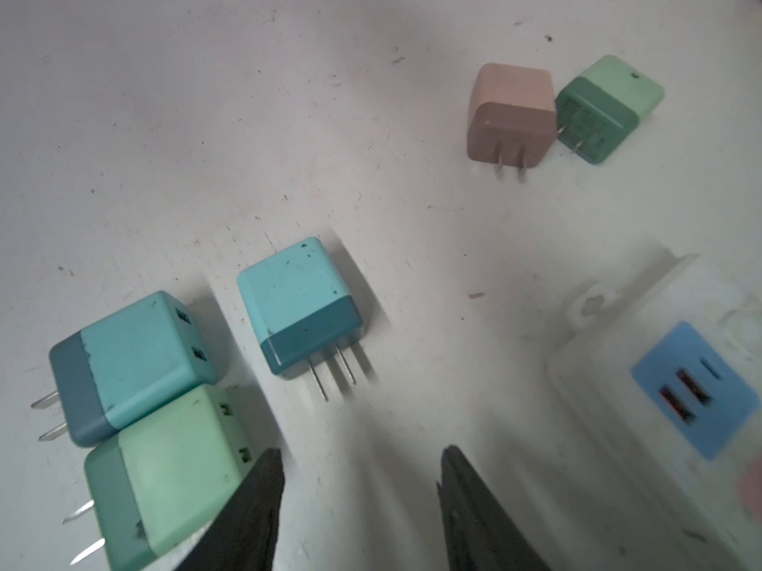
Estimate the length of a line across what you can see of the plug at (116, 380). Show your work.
True size ~ 4.0 cm
Opposite edges: (88, 326), (137, 419)
Size in pixels = sqrt((137 - 88)**2 + (419 - 326)**2) = 105 px
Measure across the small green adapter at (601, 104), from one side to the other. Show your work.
True size ~ 4.0 cm
Opposite edges: (575, 78), (630, 132)
Size in pixels = sqrt((630 - 575)**2 + (132 - 78)**2) = 77 px
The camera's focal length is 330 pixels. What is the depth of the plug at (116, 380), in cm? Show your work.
Distance = focal length * true size / size in pixels = 330 * 4.0 / 105 = 12.6 cm
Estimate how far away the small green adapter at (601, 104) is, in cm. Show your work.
Distance = focal length * true size / size in pixels = 330 * 4.0 / 77 = 17.1 cm
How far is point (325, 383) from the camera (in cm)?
14.6
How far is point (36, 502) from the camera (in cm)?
12.9
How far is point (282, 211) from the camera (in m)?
0.177
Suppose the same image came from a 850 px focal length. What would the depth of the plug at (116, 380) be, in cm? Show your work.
Distance = focal length * true size / size in pixels = 850 * 4.0 / 105 = 32.4 cm
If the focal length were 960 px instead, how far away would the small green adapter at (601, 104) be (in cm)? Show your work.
Distance = focal length * true size / size in pixels = 960 * 4.0 / 77 = 49.9 cm
